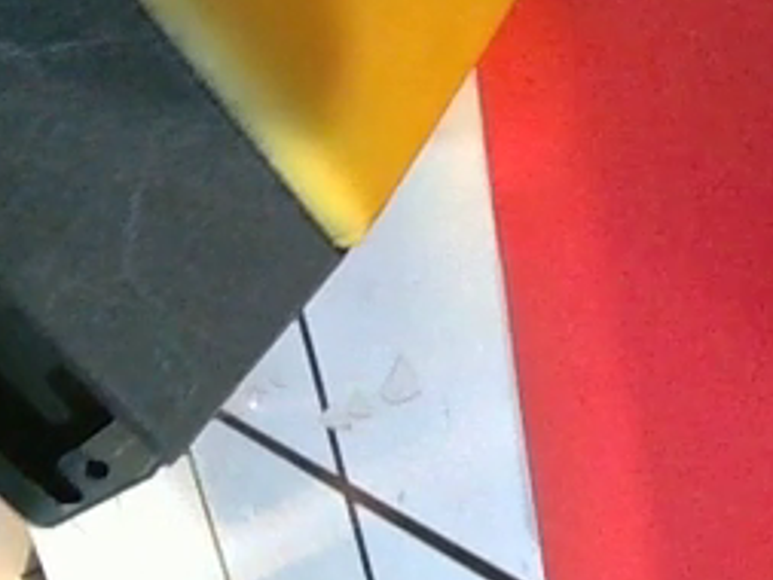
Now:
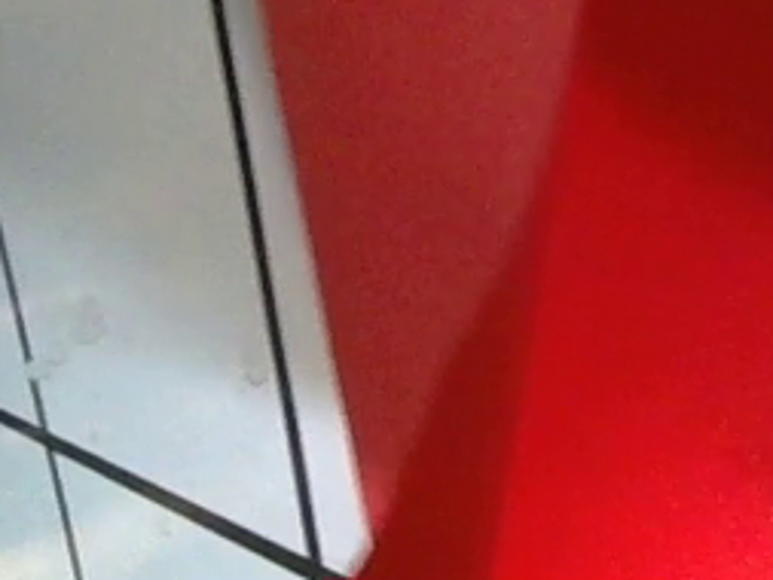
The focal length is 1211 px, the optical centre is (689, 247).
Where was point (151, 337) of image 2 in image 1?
[473, 409]
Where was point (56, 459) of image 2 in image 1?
[356, 509]
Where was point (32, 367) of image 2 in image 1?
[329, 416]
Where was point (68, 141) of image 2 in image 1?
hidden
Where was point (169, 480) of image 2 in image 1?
[492, 554]
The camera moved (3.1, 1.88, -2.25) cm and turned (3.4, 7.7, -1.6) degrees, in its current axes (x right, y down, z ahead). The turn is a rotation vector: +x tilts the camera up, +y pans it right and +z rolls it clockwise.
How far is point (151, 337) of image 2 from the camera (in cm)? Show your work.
Match in image 1: (473, 409)
Lens distortion: small
With the camera's turn undone = (473, 409) rotated by (-3.4, -7.7, 1.6) degrees = (291, 481)
Parallax in y = 481 - 337 = 144 px
Pixels from centre = 481 - 247 = 234 px
Depth = (focal length * move down - pixels from centre * move ahead) / parallax = (1211 * 1.88 - 234 * (-2.25)) / 144 = (2276.68 - (-526.5)) / 144 = 2803.18 / 144 = 19.5 cm
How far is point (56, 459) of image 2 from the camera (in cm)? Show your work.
Match in image 1: (356, 509)
Lens distortion: small
With the camera's turn undone = (356, 509) rotated by (-3.4, -7.7, 1.6) degrees = (158, 588)
Parallax in y = 588 - 459 = 129 px
Pixels from centre = 588 - 247 = 341 px
Depth = (focal length * move down - pixels from centre * move ahead) / parallax = (1211 * 1.88 - 341 * (-2.25)) / 129 = (2276.68 - (-767.25)) / 129 = 3043.93 / 129 = 23.6 cm
